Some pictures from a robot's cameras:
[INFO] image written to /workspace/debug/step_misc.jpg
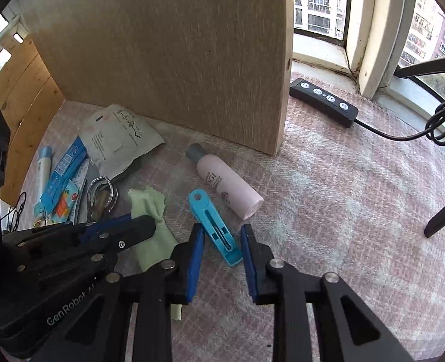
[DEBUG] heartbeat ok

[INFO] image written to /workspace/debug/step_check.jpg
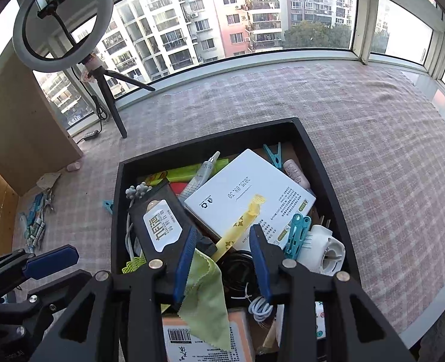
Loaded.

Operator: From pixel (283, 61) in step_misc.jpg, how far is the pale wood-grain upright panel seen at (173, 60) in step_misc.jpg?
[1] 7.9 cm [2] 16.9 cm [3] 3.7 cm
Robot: 1
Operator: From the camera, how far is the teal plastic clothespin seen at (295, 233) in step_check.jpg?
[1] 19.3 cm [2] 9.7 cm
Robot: 1
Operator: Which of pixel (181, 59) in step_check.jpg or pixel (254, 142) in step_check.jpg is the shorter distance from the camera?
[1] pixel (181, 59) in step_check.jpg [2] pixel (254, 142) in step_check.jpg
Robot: 2
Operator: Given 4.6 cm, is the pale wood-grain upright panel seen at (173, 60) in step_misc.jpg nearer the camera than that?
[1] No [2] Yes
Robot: 1
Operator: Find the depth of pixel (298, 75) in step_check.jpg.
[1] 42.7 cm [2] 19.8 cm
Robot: 1
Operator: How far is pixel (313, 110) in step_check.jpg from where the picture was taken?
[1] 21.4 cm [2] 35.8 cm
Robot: 2
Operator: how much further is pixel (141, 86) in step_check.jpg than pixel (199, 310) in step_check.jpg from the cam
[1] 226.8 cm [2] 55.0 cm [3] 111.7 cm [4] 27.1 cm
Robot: 4
